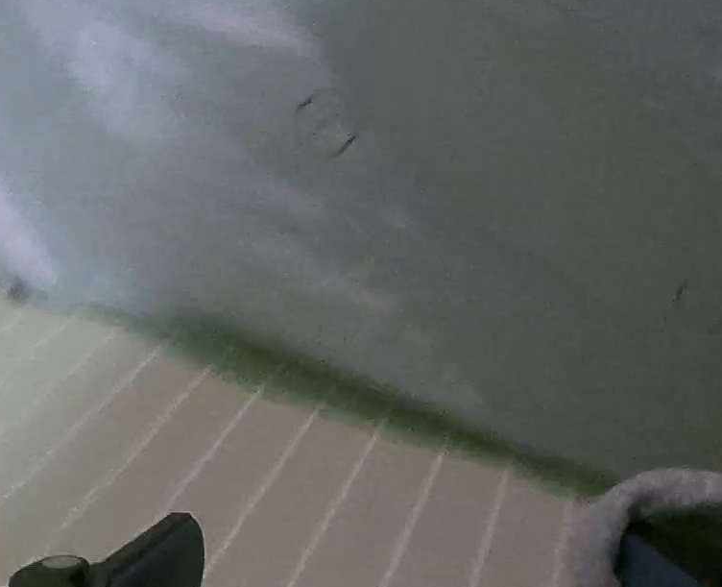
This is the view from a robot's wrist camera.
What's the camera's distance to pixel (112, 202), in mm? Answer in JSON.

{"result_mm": 388}

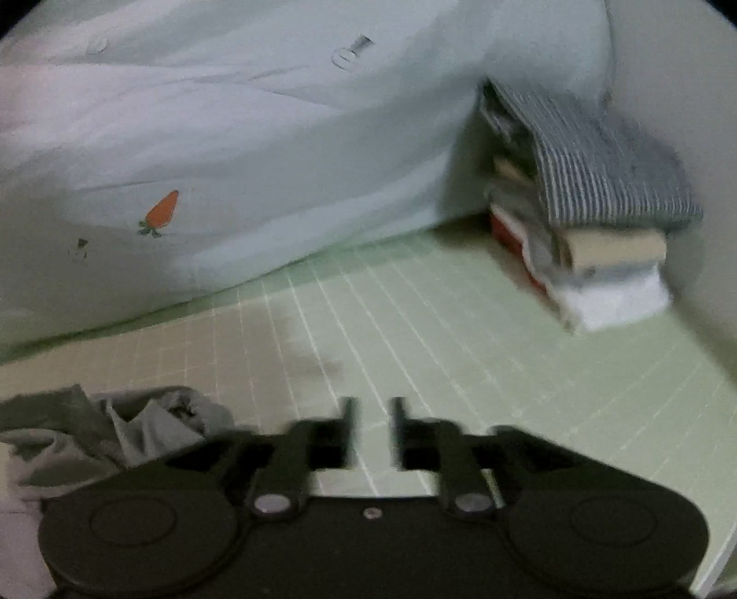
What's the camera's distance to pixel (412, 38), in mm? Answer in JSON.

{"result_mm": 292}

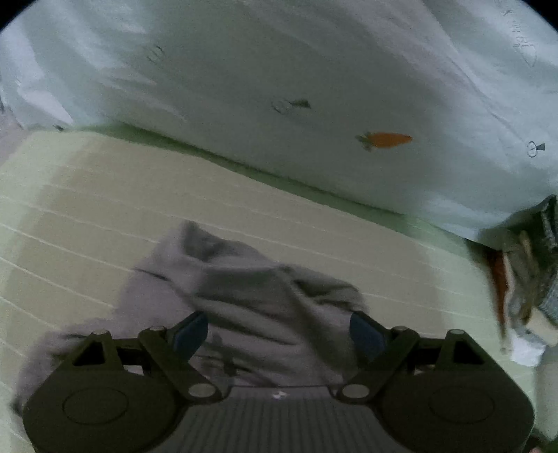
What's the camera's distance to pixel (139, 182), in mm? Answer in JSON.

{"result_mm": 316}

